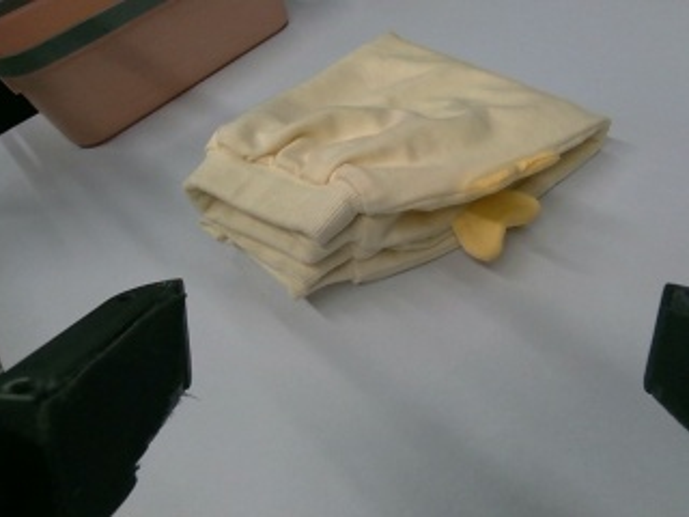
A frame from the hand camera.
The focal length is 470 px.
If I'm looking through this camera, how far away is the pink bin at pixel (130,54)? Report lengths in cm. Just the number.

40.0

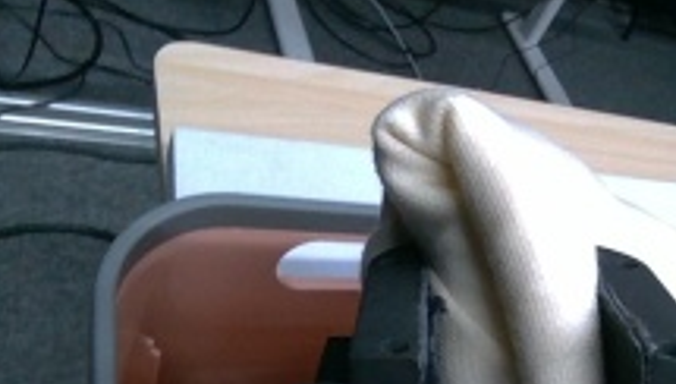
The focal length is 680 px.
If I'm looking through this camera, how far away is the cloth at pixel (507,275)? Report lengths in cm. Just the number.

8.7

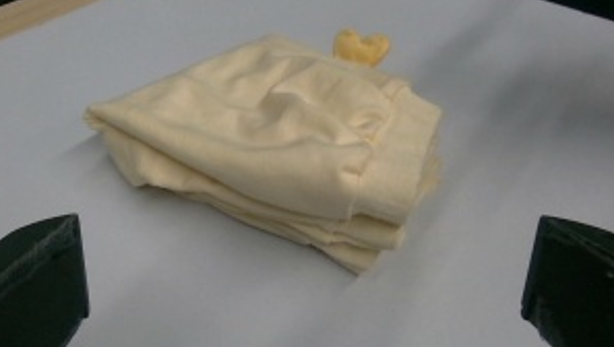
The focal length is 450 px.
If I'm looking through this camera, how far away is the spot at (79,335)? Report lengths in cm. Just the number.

20.9

